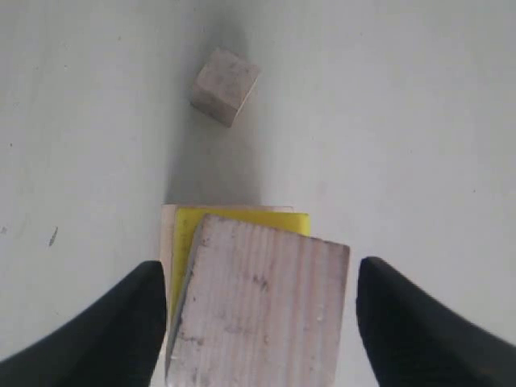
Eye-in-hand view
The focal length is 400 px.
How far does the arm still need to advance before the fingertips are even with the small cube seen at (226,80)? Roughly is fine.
0.21 metres
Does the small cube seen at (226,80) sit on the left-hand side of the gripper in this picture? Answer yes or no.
yes
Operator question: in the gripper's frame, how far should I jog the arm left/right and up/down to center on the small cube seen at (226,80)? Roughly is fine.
left: 0.02 metres and up: 0.04 metres
